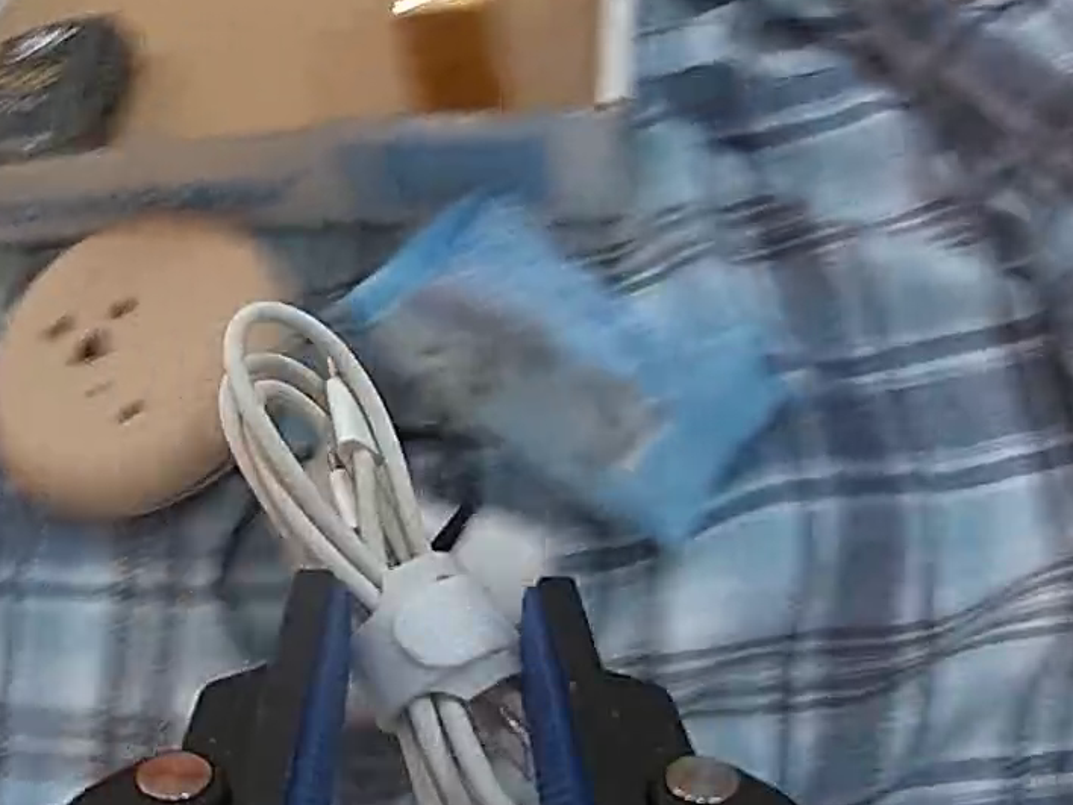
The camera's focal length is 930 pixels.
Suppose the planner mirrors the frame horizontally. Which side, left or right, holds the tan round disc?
right
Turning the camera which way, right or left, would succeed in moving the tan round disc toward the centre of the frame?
left
